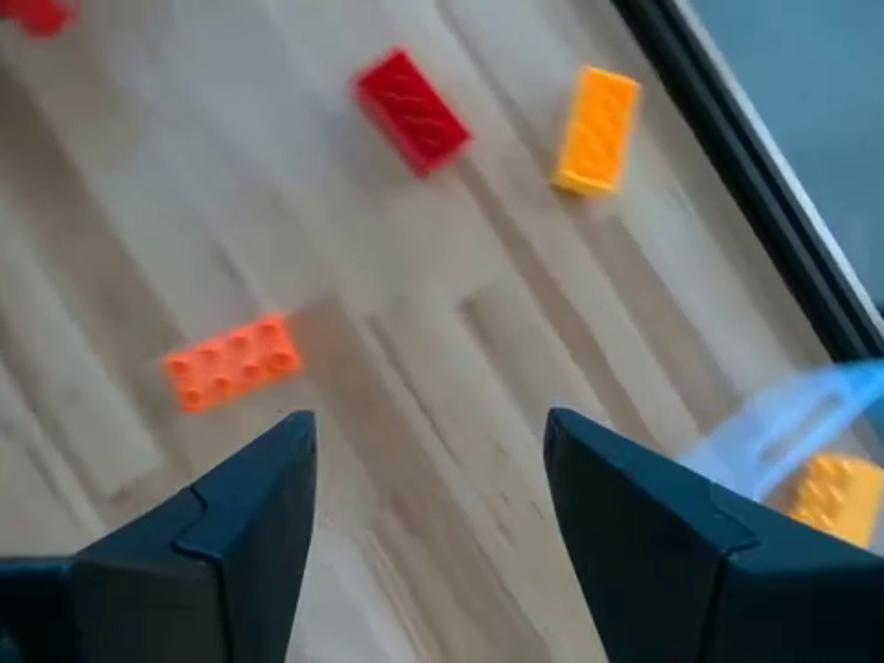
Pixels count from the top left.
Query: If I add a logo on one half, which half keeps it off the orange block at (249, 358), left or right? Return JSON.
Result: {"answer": "right"}
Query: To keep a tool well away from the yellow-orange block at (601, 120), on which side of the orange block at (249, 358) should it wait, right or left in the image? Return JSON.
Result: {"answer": "left"}
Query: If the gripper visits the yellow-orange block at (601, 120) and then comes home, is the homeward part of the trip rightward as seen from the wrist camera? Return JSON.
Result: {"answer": "no"}
